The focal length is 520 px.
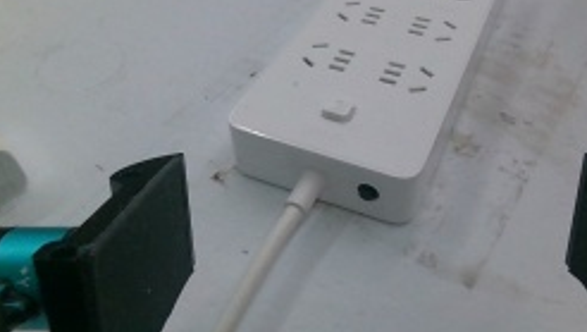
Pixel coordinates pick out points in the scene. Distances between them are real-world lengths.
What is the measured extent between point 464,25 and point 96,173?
196 mm

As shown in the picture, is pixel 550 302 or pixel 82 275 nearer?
pixel 82 275

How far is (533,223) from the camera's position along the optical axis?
0.691 feet

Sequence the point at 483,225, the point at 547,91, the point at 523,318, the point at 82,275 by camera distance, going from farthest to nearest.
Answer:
the point at 547,91, the point at 483,225, the point at 523,318, the point at 82,275

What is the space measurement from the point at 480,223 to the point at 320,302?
0.076 meters

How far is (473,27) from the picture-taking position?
0.854 ft

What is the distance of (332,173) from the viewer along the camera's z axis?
20.9 centimetres

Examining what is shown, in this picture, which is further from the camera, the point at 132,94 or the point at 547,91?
the point at 132,94

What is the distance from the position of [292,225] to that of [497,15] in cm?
20.2

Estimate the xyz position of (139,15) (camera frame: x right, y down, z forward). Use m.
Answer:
(-0.098, -0.096, 0.343)

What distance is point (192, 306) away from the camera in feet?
0.647

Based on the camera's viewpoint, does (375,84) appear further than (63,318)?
Yes

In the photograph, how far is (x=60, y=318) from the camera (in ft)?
0.241

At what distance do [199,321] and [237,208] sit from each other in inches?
2.11

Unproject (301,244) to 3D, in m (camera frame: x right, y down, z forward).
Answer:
(0.004, 0.033, 0.213)

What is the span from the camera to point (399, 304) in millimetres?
191

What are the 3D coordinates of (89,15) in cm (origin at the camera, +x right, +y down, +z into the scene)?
(-13.0, -9.7, 34.7)

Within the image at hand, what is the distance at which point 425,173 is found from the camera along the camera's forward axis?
0.209m

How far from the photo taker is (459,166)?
0.236 m

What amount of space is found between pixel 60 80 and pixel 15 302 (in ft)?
0.822

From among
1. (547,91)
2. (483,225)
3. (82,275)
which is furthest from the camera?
(547,91)

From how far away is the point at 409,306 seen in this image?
0.190 meters

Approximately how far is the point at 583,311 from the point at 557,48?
0.170 metres
